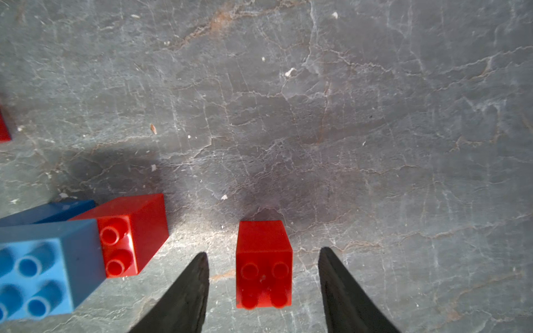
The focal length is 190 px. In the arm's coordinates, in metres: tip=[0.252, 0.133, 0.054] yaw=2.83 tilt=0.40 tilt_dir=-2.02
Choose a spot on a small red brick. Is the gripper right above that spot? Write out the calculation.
Small red brick: at (264, 259)
Where the gripper would land: (263, 264)
Error right in the image: about 0.000 m
Error up in the image: about 0.002 m
Image right, in the arm's axes = (cos(yaw), sin(yaw)) = (cos(2.83), sin(2.83)) = (-0.952, 0.307)
Image up, in the arm's axes = (-sin(yaw), cos(yaw)) = (-0.307, -0.952)
Move = error right * image right + error up * image up = 0.000 * (-0.952, 0.307) + 0.002 * (-0.307, -0.952) = (-0.001, -0.002) m
New position = tip + move = (0.252, 0.133) + (-0.001, -0.002) = (0.251, 0.131) m
Length of the move = sqrt((-0.001)^2 + (-0.002)^2) = 0.002 m
Lined up (within 0.02 m)? 0.002 < 0.02, so yes
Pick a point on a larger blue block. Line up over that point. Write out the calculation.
Larger blue block: at (43, 268)
Where the gripper would land: (263, 264)
Error right in the image: about -0.088 m
Error up in the image: about 0.013 m, after correcting for the viewing angle (in raw pixels, the point is below the landing spot)
Image right, in the arm's axes = (cos(yaw), sin(yaw)) = (cos(2.83), sin(2.83)) = (-0.952, 0.307)
Image up, in the arm's axes = (-sin(yaw), cos(yaw)) = (-0.307, -0.952)
Move = error right * image right + error up * image up = -0.088 * (-0.952, 0.307) + 0.013 * (-0.307, -0.952) = (0.080, -0.039) m
New position = tip + move = (0.252, 0.133) + (0.080, -0.039) = (0.332, 0.094) m
Length of the move = sqrt(0.080^2 + (-0.039)^2) = 0.089 m
Lined up already (within 0.02 m)? 0.089 >= 0.02, so no
